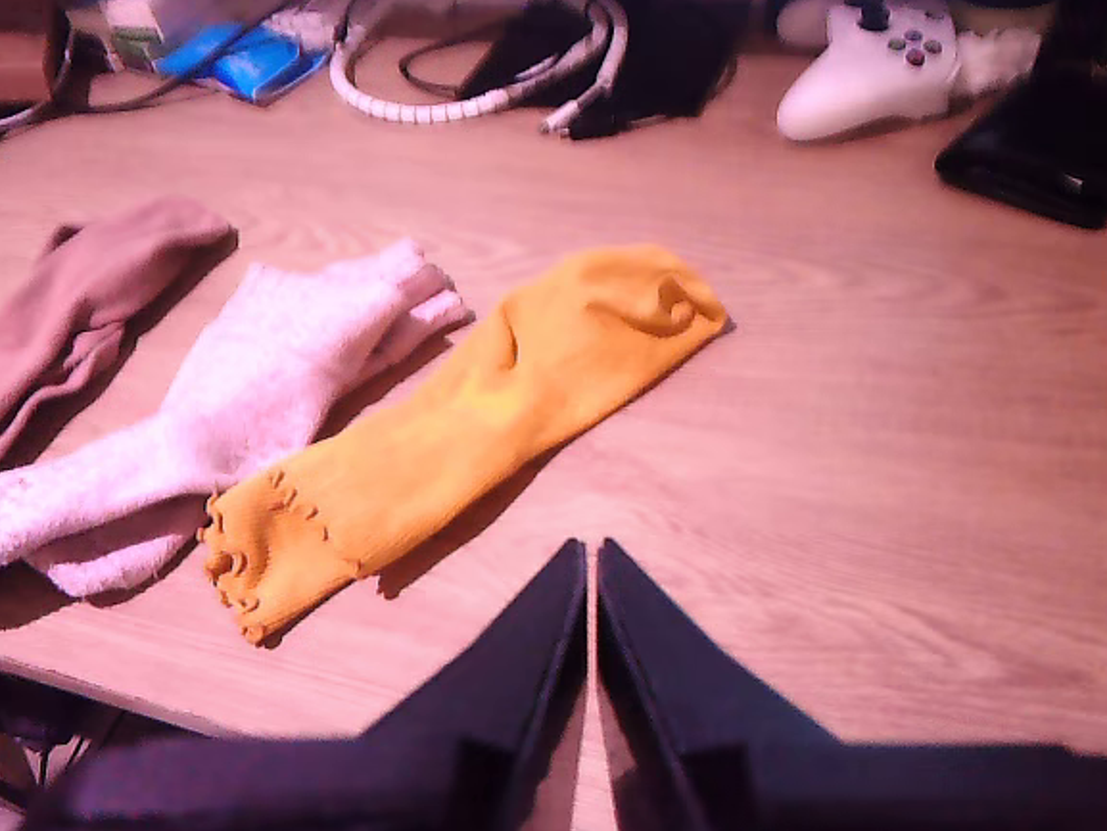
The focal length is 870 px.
The physical length of the orange socks @ [490, 407] comes to roughly 25.1 centimetres.
Taking depth into account, the black box @ [1054, 137] and the orange socks @ [490, 407] are 33.1 centimetres apart.
Out of the orange socks @ [490, 407] and the black box, closest to the camera is the orange socks.
In the comparison between the white game controller and the white socks @ [240, 400], the closer to the camera is the white socks.
